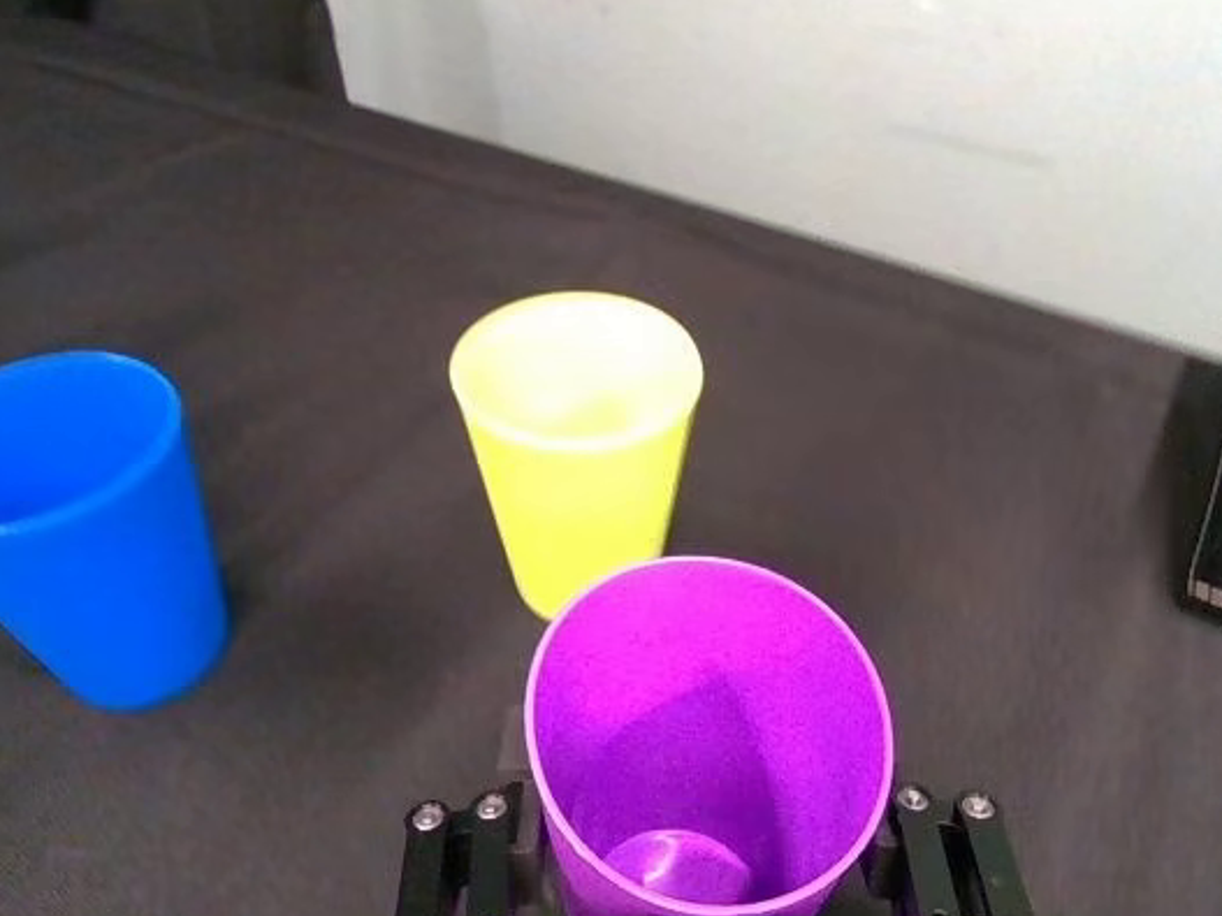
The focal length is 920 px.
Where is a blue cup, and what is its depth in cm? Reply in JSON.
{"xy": [49, 522], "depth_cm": 19.2}
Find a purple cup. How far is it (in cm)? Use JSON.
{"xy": [710, 729], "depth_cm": 18.1}
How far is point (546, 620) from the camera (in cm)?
27.5
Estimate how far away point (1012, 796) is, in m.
0.235
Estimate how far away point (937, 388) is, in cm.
36.0
